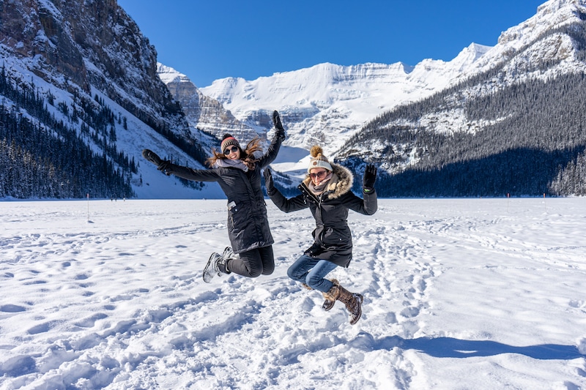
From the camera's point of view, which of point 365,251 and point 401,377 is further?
point 365,251

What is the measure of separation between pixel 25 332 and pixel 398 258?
8674 mm

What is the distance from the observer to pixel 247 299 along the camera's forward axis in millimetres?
6055

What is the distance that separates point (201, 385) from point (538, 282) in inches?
273

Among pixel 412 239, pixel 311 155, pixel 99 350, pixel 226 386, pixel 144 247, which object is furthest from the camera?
pixel 412 239

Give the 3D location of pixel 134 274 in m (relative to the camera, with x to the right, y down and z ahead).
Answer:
(-3.50, 1.76, 7.55)

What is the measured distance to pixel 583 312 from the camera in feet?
16.9

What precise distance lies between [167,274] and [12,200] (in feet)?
214

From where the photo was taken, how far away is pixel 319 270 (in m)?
4.73

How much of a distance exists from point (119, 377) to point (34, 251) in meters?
8.53

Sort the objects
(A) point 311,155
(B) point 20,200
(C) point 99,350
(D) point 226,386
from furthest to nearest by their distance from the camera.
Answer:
(B) point 20,200 > (A) point 311,155 > (C) point 99,350 > (D) point 226,386

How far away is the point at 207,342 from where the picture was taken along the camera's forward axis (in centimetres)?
434

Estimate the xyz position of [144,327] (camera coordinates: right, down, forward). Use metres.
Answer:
(-2.04, 1.83, 4.72)

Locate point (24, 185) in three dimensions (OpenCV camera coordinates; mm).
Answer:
(-50486, -1791, 64375)

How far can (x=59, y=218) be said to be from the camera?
21.1 meters

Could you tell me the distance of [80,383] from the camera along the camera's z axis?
10.7 ft

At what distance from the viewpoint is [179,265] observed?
877cm

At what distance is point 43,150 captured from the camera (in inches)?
3068

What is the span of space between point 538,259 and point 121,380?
33.8 ft

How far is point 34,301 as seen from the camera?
5426 millimetres

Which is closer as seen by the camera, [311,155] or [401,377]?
[401,377]

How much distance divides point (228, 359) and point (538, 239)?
13.4 meters

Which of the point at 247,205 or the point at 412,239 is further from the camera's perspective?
the point at 412,239
